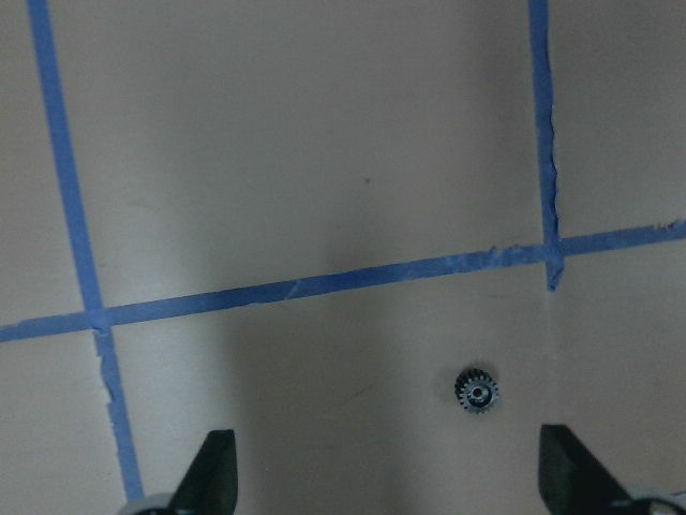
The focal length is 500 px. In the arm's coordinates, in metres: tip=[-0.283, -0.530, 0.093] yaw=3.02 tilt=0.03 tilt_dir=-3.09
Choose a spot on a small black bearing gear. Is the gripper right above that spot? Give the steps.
Small black bearing gear: at (475, 386)
Where the gripper would land: (364, 344)
Gap right in the image ≈ 0.059 m
Gap up in the image ≈ -0.024 m
Image right, in the arm's axes = (cos(yaw), sin(yaw)) = (cos(3.02), sin(3.02)) = (-0.993, 0.121)
Image up, in the arm's axes = (-sin(yaw), cos(yaw)) = (-0.121, -0.993)
Move = gap right · image right + gap up · image up = 0.059 · (-0.993, 0.121) + (-0.024) · (-0.121, -0.993) = (-0.056, 0.031) m
Goal = tip + move = (-0.283, -0.530) + (-0.056, 0.031) = (-0.339, -0.499) m
Length of the move = √((-0.056)² + 0.031²) = 0.064 m
Lined up (within 0.02 m)? 0.064 ≥ 0.02, so no
